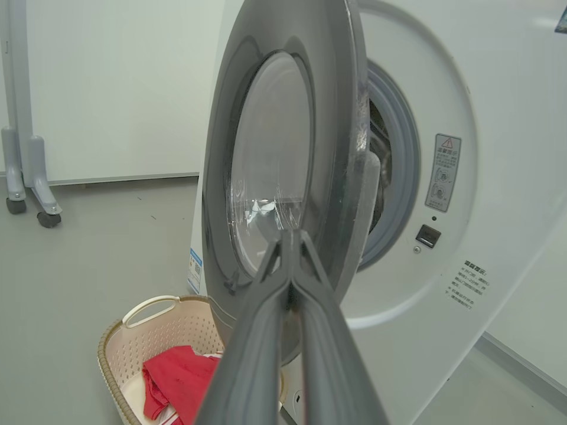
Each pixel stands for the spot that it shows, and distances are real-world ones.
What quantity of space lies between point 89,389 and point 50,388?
6.2 cm

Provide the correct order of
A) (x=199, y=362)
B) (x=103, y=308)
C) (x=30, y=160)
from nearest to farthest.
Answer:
1. (x=199, y=362)
2. (x=103, y=308)
3. (x=30, y=160)

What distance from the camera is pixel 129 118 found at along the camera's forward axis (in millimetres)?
1026

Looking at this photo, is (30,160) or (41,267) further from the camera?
(30,160)

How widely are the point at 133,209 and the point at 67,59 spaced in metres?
0.500

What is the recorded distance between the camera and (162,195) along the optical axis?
1250 mm

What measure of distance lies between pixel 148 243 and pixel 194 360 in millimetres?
534

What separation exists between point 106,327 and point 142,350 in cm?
18.5

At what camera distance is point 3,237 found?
0.768 metres

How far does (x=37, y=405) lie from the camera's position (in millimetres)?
418

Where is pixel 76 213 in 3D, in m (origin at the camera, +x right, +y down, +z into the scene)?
(-0.705, 0.002, 0.969)

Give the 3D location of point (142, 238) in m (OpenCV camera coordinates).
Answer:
(-0.450, 0.084, 0.912)

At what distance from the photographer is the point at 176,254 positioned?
2.859ft

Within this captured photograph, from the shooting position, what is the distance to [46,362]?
485 mm

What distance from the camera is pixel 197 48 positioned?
1.083m

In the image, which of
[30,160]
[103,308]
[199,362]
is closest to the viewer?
[199,362]

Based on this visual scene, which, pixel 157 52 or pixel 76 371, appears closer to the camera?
pixel 76 371

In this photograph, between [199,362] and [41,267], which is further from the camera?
[41,267]

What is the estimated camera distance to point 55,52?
858 millimetres

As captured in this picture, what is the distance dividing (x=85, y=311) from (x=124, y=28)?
0.868m

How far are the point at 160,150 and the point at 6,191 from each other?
0.542 metres

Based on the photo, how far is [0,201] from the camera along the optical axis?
0.944 metres

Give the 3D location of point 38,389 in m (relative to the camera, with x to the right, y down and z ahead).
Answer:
(-0.409, 0.294, 0.441)
